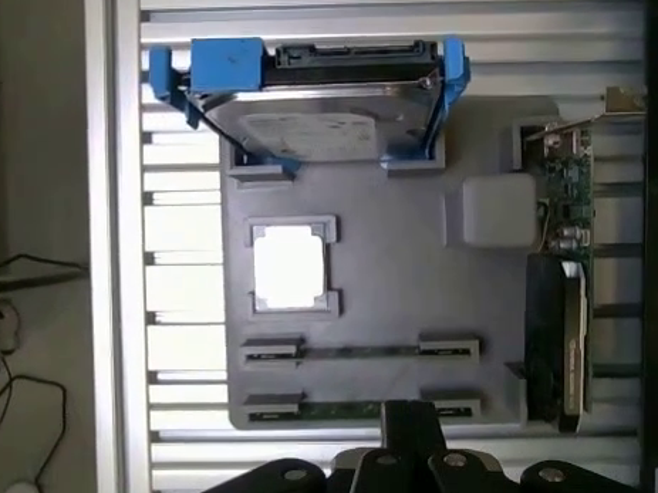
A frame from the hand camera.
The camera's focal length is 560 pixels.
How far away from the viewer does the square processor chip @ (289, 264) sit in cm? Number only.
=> 34.8
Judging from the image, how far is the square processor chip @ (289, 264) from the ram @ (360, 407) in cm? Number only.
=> 10.2
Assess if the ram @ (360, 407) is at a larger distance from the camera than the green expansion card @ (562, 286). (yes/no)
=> Yes.
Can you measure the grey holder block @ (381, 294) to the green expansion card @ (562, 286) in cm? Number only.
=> 11.6
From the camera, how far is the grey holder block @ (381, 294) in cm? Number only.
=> 35.5
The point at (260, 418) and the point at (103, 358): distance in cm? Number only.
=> 12.0
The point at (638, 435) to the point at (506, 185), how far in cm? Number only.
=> 23.7
